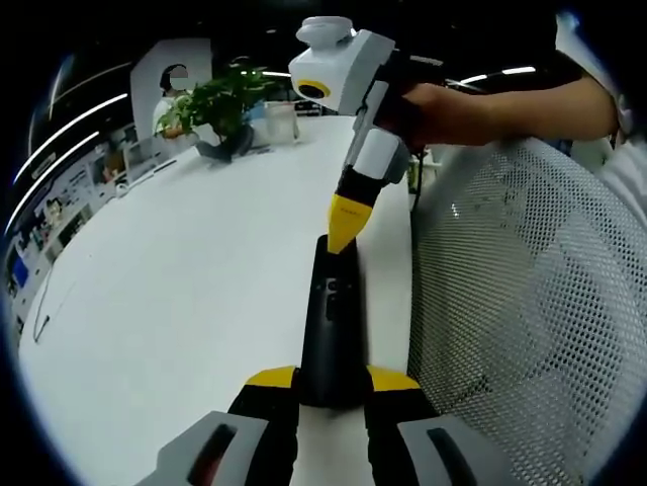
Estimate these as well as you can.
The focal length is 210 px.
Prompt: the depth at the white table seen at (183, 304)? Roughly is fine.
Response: 17 centimetres, roughly.

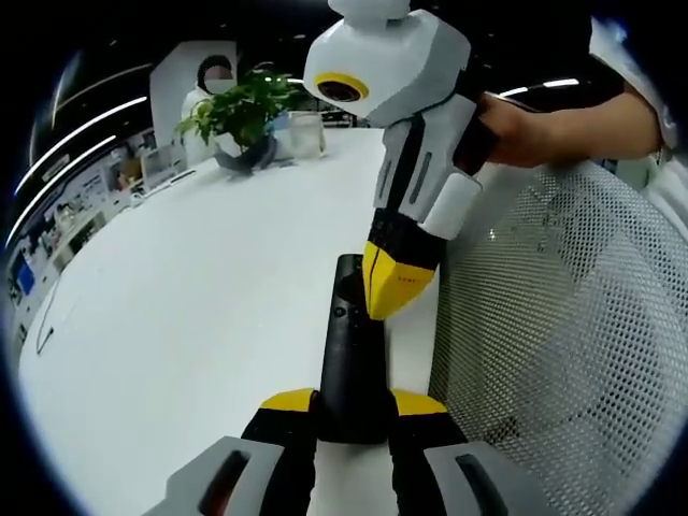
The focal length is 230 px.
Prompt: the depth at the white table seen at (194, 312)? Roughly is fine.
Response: 17 centimetres, roughly.

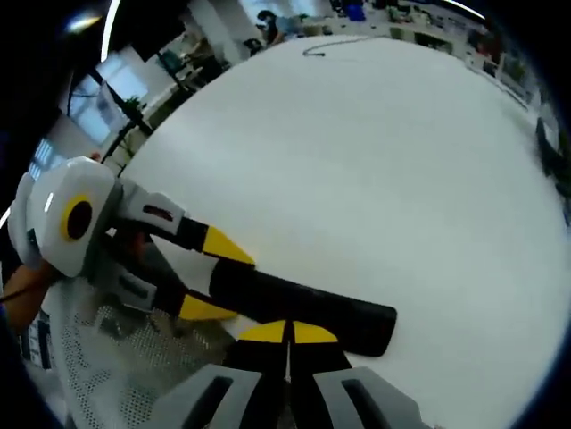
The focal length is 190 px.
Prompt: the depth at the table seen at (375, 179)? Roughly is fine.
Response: 17 centimetres, roughly.

